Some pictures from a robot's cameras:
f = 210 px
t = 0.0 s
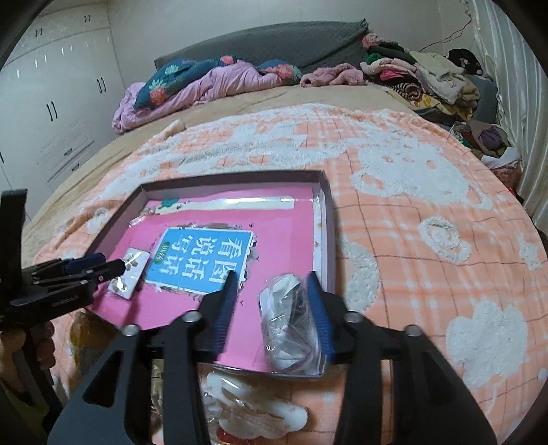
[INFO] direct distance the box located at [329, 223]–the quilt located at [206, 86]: 56.8 inches
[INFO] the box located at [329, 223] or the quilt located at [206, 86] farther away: The quilt
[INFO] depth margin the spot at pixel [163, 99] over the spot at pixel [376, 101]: 17.9 inches
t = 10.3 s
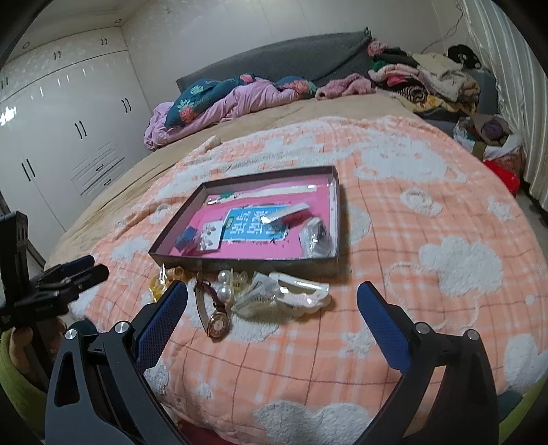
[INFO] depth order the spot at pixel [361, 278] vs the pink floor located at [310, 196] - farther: The pink floor located at [310, 196]
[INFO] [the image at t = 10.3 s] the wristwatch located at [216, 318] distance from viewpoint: 8.9 inches
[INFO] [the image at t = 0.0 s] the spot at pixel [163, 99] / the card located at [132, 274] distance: 57.4 inches
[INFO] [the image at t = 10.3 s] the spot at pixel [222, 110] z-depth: 55.8 inches
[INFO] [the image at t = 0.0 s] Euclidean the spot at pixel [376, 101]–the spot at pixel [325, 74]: 24.3 inches
